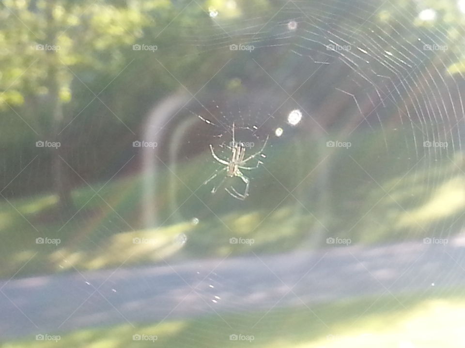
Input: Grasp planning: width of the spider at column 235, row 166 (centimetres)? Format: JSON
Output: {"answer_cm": 1.5}
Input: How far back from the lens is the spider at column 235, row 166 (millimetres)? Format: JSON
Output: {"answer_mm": 204}
